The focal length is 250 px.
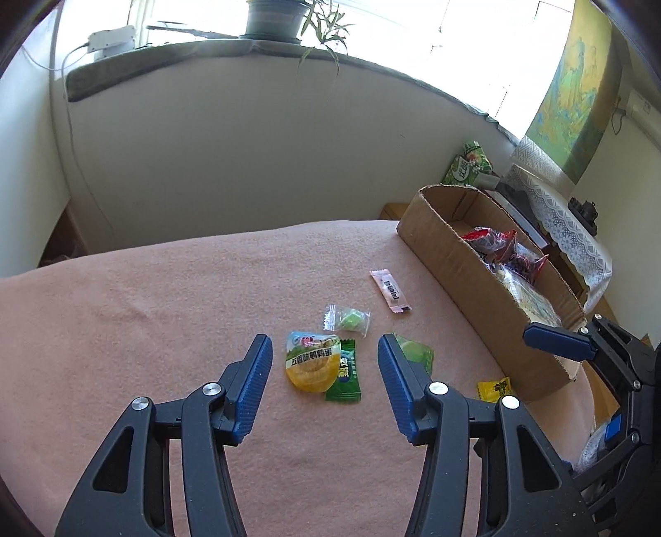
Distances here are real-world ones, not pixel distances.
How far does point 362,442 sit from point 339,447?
17 mm

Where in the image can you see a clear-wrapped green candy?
(347, 320)

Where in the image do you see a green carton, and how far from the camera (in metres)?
(469, 165), 0.698 metres

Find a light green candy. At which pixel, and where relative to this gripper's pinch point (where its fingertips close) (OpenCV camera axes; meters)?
(415, 352), offset (0.072, 0.028, 0.058)

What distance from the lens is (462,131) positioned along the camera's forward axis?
2.225ft

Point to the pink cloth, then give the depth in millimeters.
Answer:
(165,313), 164 millimeters

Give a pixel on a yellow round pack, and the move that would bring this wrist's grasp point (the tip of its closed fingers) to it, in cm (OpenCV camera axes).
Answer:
(312,364), offset (-0.8, 2.3, 2.7)

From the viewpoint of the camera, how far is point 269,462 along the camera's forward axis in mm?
121

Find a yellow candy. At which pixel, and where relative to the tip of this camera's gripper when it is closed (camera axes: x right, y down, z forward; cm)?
(493, 388), offset (15.3, 7.0, 4.7)

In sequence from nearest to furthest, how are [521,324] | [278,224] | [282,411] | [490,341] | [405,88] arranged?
1. [282,411]
2. [521,324]
3. [490,341]
4. [405,88]
5. [278,224]

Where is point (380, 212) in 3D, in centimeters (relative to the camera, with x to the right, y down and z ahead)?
(19.3, -21.6, 86.9)

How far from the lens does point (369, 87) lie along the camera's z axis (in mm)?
492

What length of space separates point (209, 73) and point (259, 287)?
46.5 cm

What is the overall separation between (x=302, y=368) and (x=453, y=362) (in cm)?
13.4

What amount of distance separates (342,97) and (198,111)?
0.329 m

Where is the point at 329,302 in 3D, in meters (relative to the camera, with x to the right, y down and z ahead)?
(0.003, 0.023, 0.211)

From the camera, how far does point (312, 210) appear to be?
0.746 metres

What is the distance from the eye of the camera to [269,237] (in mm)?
243

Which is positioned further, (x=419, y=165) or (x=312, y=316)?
(x=419, y=165)

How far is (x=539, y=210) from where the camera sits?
0.834 meters

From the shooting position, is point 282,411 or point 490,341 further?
point 490,341

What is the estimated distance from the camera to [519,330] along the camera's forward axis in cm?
17.1

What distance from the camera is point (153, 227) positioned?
55.7 cm
